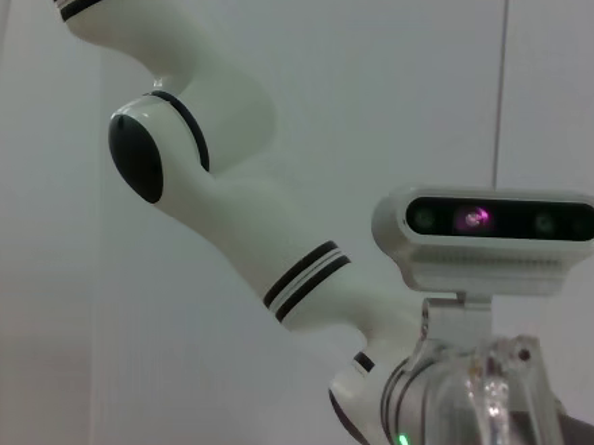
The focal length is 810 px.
The surface at [180, 46] and the surface at [137, 76] differ in depth, and the closer of them is the surface at [180, 46].
distance from the surface at [185, 401] to the surface at [137, 76] is roughly 31.4 cm
Measured from the camera, the surface at [185, 401] is 79.1 cm away.
Between the surface at [191, 219] and the surface at [280, 70], the one more in the foreground is the surface at [191, 219].
The real-world distance between the surface at [280, 70] and the surface at [373, 104] is approximately 9.4 cm.
The distance from the camera to the surface at [319, 402] is 79.0 cm.
Relative to the camera, the surface at [373, 104] sits at a depth of 77.7 cm.
The distance separating the surface at [319, 402] and the surface at [180, 46] is roughly 44.4 cm.
